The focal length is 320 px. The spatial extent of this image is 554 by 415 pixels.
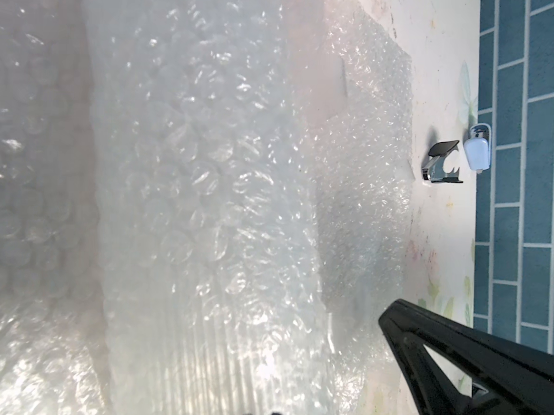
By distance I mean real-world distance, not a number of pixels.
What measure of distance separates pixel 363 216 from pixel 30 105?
246mm

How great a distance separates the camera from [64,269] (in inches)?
4.95

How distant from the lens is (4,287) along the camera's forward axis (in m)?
0.11

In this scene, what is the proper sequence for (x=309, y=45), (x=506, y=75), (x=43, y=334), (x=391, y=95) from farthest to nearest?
(x=506, y=75) → (x=391, y=95) → (x=309, y=45) → (x=43, y=334)

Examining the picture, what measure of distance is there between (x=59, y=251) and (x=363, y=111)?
25.3 cm

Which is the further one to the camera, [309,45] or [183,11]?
[309,45]

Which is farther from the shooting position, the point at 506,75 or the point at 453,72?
the point at 506,75

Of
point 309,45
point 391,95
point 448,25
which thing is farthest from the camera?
point 448,25

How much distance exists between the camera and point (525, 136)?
0.56m

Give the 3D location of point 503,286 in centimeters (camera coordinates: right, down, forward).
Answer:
(39.5, 13.3, 57.1)

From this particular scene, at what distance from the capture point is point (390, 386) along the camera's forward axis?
0.33 meters

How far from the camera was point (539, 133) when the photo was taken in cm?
54.3

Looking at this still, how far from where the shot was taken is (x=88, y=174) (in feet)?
0.43

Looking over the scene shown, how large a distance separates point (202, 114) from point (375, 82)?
0.754ft

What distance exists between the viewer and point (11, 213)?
11.6 centimetres

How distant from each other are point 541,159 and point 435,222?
26.5 cm

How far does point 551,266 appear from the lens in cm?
52.7

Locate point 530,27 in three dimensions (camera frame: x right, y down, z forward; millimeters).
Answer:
(400, -264, 553)

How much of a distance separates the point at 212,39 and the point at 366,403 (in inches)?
12.30

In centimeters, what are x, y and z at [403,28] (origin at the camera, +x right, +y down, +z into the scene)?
(12.9, -17.1, 35.4)

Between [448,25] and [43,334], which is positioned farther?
[448,25]

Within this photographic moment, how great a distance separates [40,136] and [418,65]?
0.38 m

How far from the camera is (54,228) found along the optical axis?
0.12m
